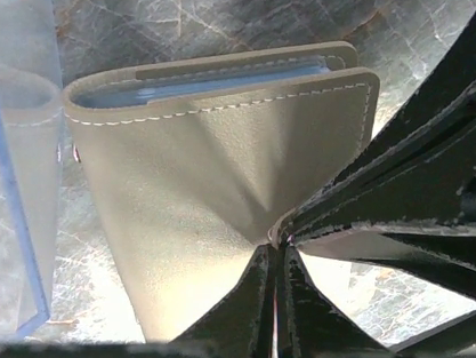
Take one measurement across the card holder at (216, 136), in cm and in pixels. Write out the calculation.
True span ≈ 7.7 cm
Edge pixels: (100, 217), (371, 127)
Span in pixels = sqrt((371 - 100)^2 + (217 - 127)^2) = 286 px
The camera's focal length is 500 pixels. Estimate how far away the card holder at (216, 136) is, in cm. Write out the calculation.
Depth = focal length * true span / span in pixels = 500 * 7.7 / 286 = 13.5 cm
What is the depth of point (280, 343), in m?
0.083
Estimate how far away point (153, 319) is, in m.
0.162
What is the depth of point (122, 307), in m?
0.180
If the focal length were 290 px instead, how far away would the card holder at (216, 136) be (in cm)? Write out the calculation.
Depth = focal length * true span / span in pixels = 290 * 7.7 / 286 = 7.8 cm
